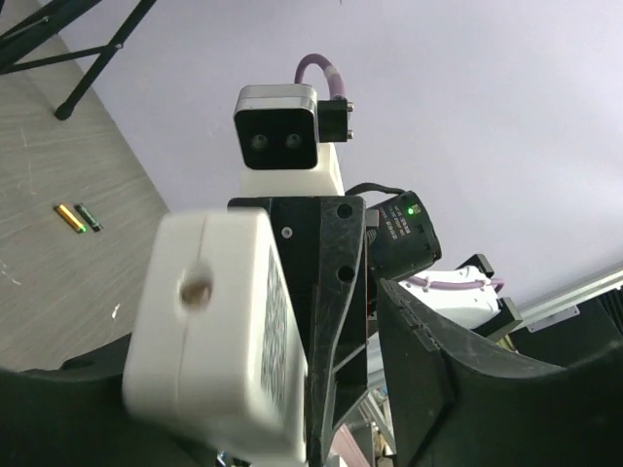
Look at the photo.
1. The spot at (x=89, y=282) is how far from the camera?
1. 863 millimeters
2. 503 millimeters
2. 503 millimeters
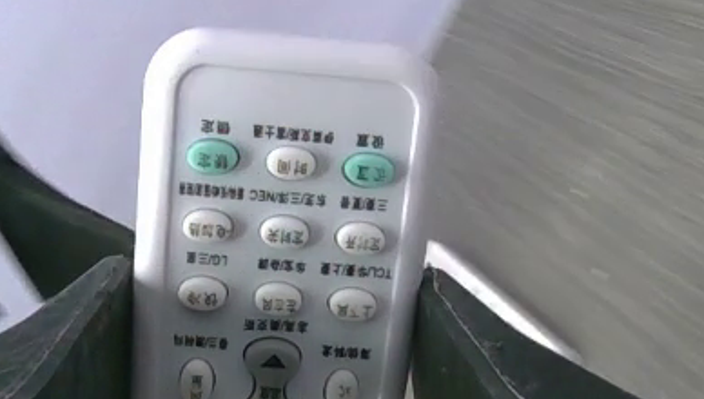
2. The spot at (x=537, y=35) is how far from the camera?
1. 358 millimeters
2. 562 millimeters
2. 562 millimeters
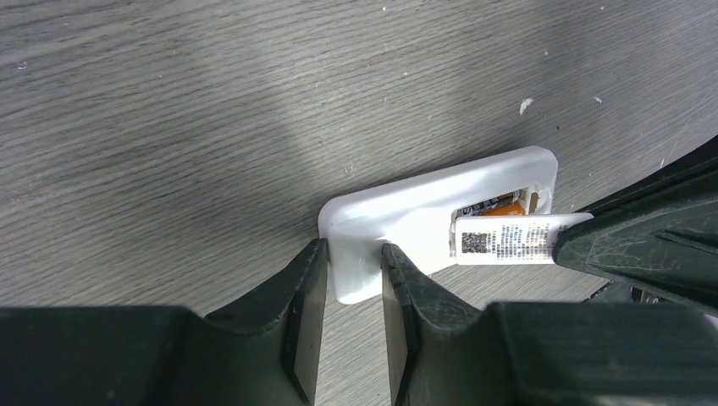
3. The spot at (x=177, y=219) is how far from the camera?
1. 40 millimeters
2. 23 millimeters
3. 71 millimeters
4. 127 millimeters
4. 127 millimeters
